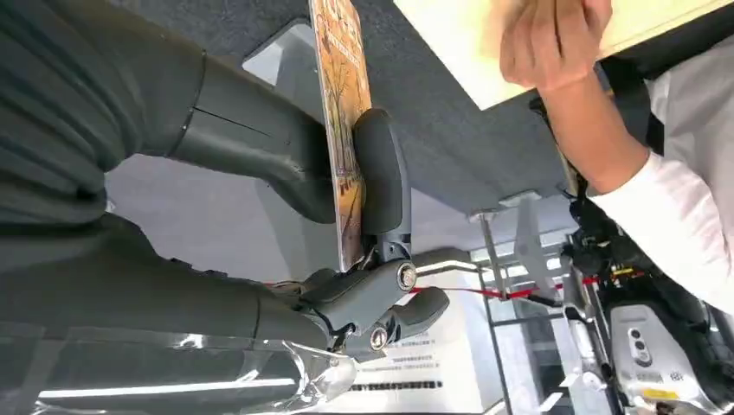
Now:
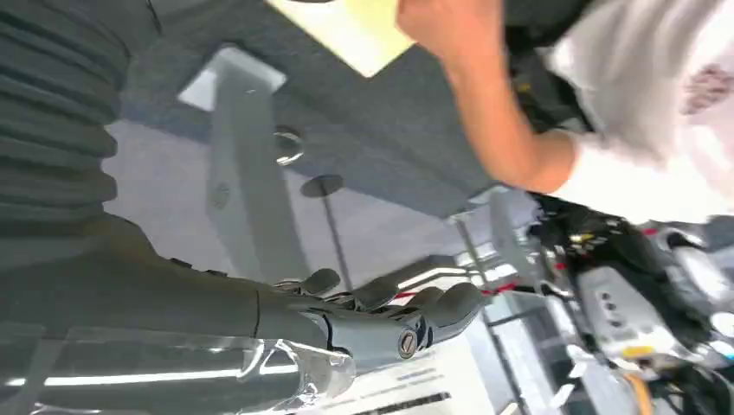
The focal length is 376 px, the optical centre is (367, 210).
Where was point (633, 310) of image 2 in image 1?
[663, 355]
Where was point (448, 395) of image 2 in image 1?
[441, 384]
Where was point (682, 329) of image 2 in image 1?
[712, 383]
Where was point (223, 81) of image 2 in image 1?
[289, 57]
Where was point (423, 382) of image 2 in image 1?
[418, 368]
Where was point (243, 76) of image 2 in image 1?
[309, 55]
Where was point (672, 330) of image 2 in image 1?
[700, 382]
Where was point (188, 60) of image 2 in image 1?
[258, 30]
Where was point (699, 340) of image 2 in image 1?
[729, 397]
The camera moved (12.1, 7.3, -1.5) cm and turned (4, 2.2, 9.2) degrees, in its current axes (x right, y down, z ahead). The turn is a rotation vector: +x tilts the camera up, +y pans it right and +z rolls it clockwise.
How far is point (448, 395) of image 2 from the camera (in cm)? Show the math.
In image 1: (441, 384)
Lens distortion: small
Corrected for the turn = (441, 384) rotated by (-4, -2.2, -9.2) degrees = (458, 402)
Shift in x = 458 - 448 = 10 px
Pixels from centre = 458 - 367 = 91 px
Depth = (focal length * move right - pixels from centre * move ahead) / shift = (376 * 12.1 - 91 * (-1.5)) / 10 = (4549.6 - (-136.5)) / 10 = 4686.1 / 10 = 468.6 cm
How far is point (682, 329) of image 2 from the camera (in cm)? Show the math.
In image 1: (712, 383)
Lens distortion: small
Corrected for the turn = (712, 383) rotated by (-4, -2.2, -9.2) degrees = (721, 352)
Shift in x = 721 - 682 = 39 px
Pixels from centre = 721 - 367 = 354 px
Depth = (focal length * move right - pixels from centre * move ahead) / shift = (376 * 12.1 - 354 * (-1.5)) / 39 = (4549.6 - (-531)) / 39 = 5080.6 / 39 = 130.3 cm
